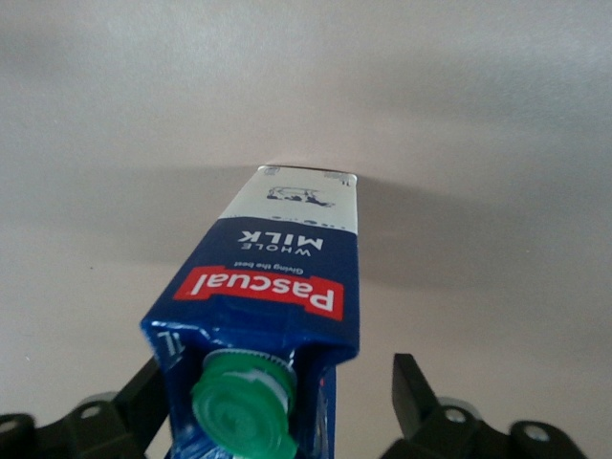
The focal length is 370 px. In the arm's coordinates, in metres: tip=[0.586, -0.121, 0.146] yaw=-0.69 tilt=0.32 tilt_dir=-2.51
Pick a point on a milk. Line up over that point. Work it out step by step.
Milk: at (277, 277)
Where the gripper would land: (310, 240)
Gap right in the image: about 0.001 m
Gap up in the image: about 0.057 m, after correcting for the viewing angle (in raw pixels, the point is below the landing spot)
Image right, in the arm's axes = (cos(yaw), sin(yaw)) = (cos(-0.69), sin(-0.69)) = (0.771, -0.637)
Image up, in the arm's axes = (-sin(yaw), cos(yaw)) = (0.637, 0.771)
Move = gap right * image right + gap up * image up = 0.001 * (0.771, -0.637) + 0.057 * (0.637, 0.771) = (0.037, 0.043) m
New position = tip + move = (0.586, -0.121) + (0.037, 0.043) = (0.623, -0.078) m
Distance to move = sqrt(0.037^2 + 0.043^2) = 0.057 m
Lined up already (within 0.02 m)? 0.057 >= 0.02, so no
